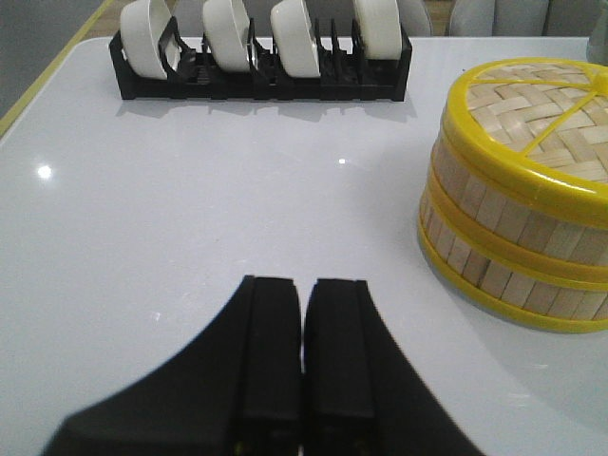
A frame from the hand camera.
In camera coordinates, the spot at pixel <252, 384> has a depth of 8.0 cm.
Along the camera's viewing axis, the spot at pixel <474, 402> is 34.6 cm out.
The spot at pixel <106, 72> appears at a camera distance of 72.4 cm.
